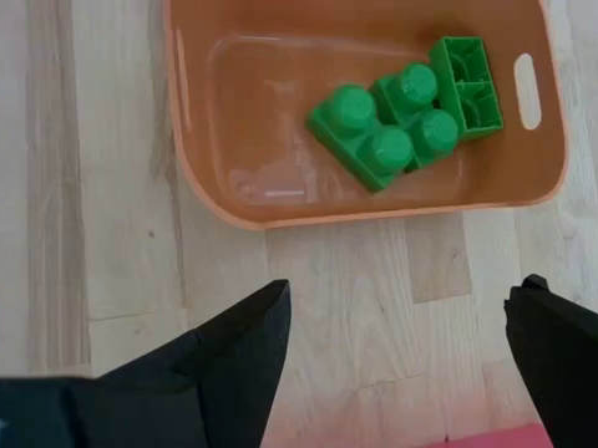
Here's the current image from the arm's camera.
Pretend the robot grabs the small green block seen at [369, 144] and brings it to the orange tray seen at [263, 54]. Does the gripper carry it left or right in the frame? left
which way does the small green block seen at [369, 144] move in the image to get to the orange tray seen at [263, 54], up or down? up
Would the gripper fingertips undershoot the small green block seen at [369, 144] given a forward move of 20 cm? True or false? false
